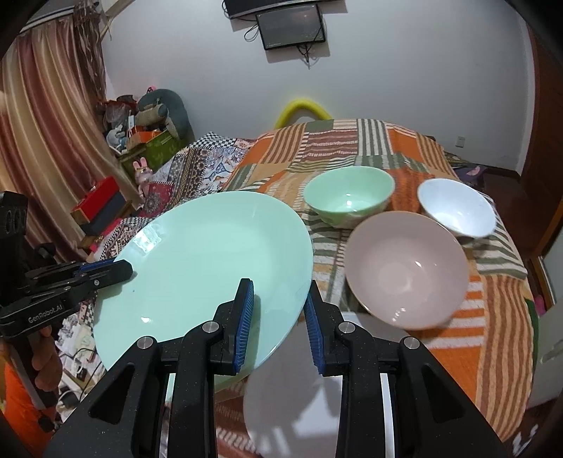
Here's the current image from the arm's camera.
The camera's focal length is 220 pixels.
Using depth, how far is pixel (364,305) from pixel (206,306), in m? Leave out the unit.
0.144
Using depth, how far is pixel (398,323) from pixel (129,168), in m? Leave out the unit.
1.884
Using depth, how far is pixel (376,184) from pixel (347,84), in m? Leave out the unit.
1.270
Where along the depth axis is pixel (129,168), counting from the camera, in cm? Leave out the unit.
140.5
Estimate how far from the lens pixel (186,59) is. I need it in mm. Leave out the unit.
1147
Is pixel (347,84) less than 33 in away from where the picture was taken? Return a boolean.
False
